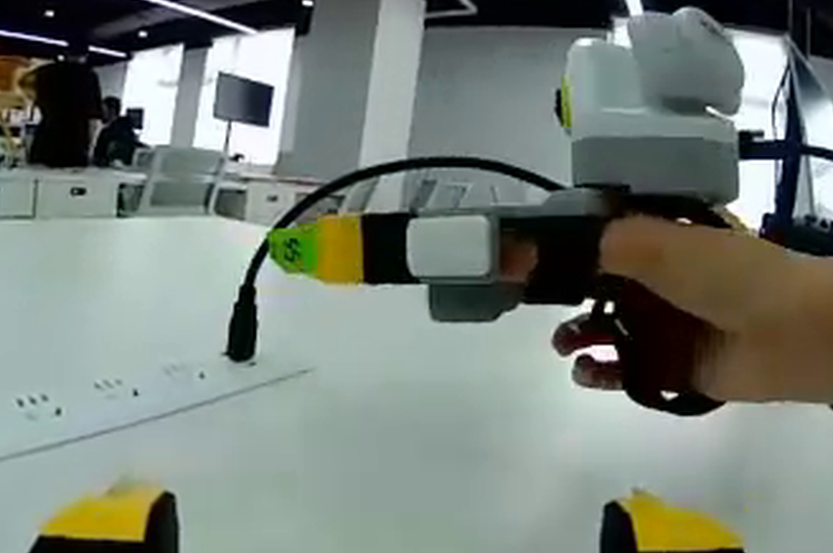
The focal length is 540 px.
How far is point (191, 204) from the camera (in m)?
2.51
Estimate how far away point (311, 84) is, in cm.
433.6
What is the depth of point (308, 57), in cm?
434.2
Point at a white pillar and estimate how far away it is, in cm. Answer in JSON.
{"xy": [364, 49], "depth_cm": 404.4}
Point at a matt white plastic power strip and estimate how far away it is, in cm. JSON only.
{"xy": [8, 424], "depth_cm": 17.6}
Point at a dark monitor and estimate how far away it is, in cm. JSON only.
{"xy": [245, 100], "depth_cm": 397.2}
